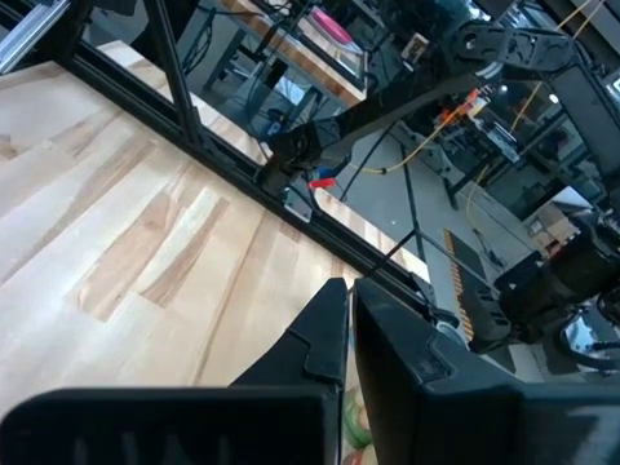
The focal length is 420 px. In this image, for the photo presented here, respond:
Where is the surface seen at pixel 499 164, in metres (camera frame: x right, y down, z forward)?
(2.130, -0.764, 4.689)

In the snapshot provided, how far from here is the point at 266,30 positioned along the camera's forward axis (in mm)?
1499

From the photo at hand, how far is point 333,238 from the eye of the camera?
28.92 inches

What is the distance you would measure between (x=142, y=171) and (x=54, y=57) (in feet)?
0.718

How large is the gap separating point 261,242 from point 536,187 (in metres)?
4.933

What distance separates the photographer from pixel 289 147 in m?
0.660

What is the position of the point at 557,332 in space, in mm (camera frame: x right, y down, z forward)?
(264, 107, 441)

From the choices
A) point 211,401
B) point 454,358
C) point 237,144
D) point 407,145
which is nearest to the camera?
point 211,401

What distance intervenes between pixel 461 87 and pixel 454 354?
505mm

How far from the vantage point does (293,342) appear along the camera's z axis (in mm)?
72

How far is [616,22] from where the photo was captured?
12.874 feet

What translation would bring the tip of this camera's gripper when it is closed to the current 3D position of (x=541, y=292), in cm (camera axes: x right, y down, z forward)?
(23.6, 4.6, 33.6)

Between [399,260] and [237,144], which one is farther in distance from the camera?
[399,260]

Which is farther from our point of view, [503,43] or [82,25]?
[82,25]

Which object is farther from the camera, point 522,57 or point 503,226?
point 503,226

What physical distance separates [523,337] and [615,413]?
488 millimetres

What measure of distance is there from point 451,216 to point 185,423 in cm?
442.1

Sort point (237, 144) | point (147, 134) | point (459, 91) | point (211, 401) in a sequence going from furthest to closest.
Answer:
point (237, 144)
point (147, 134)
point (459, 91)
point (211, 401)

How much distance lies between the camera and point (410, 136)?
15.479ft

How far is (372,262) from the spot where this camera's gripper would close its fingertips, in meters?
0.663

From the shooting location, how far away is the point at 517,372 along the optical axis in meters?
2.786

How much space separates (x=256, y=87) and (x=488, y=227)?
10.823 feet

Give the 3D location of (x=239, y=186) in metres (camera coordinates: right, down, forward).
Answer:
(-0.114, -0.074, 0.685)

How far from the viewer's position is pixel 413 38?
4.081 m

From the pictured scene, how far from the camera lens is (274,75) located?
7.925ft

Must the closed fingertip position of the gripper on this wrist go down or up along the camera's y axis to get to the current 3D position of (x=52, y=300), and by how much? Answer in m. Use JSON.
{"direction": "down", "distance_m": 0.042}

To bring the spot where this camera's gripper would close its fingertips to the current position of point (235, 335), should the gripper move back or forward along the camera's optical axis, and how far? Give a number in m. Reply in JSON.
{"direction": "forward", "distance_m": 0.370}
